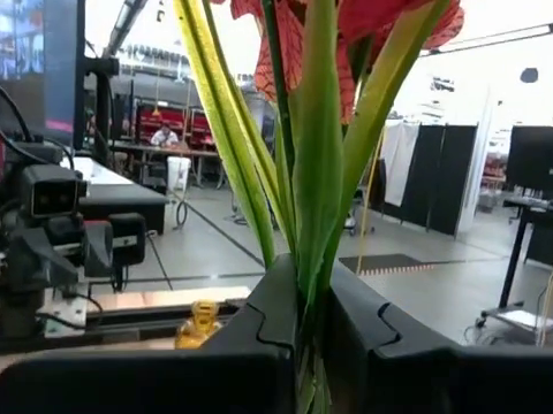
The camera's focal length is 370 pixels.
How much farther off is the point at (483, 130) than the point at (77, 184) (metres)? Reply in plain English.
4.79 m, approximately.

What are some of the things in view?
In view are red flowers with green stems and leaves, black gripper fingers, a small yellow object, a white bucket, tables, screens, dark partition panels and a seated person.

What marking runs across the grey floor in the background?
Dark straight lines run across the grey floor.

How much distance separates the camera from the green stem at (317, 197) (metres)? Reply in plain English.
0.09 m or so.

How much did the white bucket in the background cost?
The photo can't show what the bucket cost, so I can't tell.

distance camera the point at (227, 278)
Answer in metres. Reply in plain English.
3.33 m, roughly.

